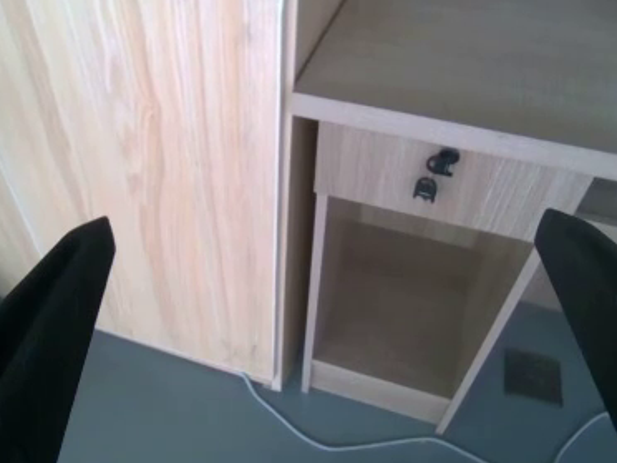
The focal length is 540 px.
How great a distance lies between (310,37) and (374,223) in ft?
2.160

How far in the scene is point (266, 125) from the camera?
63.3cm

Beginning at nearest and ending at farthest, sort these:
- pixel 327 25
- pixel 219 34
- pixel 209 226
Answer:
pixel 219 34
pixel 327 25
pixel 209 226

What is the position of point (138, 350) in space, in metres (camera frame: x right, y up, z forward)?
(-0.364, -0.258, 1.143)

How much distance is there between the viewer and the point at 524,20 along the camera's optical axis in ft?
2.413

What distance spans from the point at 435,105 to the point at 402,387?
0.590 metres

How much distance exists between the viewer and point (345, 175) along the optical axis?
0.668m

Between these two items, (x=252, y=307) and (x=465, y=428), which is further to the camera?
(x=465, y=428)

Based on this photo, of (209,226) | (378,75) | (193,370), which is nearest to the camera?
(378,75)

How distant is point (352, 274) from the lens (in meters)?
1.155

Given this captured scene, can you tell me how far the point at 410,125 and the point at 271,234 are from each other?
0.257 m

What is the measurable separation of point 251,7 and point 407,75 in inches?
7.66

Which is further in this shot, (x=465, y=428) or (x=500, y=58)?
(x=465, y=428)

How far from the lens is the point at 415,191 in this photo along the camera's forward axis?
63.6 cm

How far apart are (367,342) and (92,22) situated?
28.84 inches

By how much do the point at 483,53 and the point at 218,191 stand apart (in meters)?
0.365

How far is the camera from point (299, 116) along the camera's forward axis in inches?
25.36

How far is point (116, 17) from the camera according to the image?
1.913 ft

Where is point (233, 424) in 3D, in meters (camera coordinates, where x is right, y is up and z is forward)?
(-0.148, -0.380, 1.054)

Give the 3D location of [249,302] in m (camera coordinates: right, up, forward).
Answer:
(-0.095, -0.117, 0.877)

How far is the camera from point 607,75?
656 millimetres

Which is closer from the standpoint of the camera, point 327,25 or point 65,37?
point 65,37

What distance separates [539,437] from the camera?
108.6 cm
